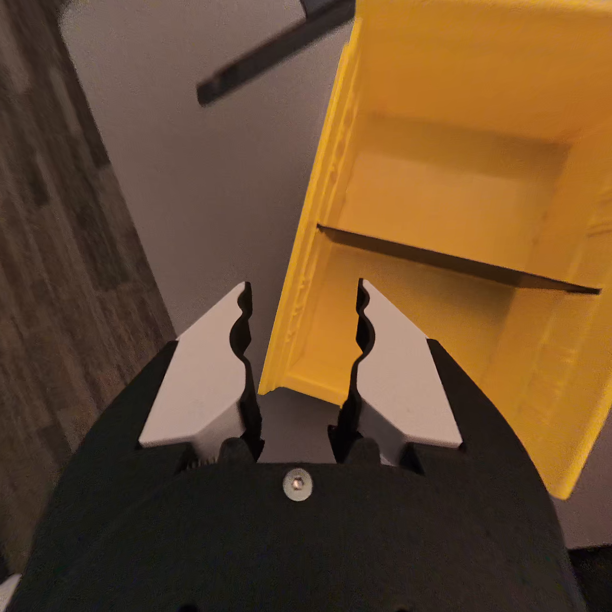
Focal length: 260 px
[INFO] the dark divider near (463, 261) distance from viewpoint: 201 mm
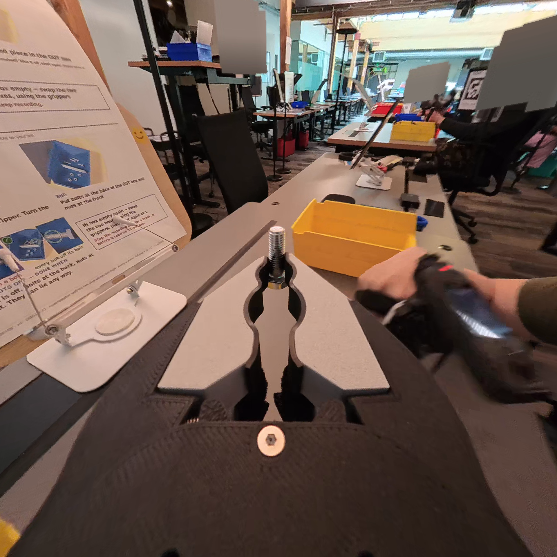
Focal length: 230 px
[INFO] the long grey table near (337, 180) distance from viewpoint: 1276 mm
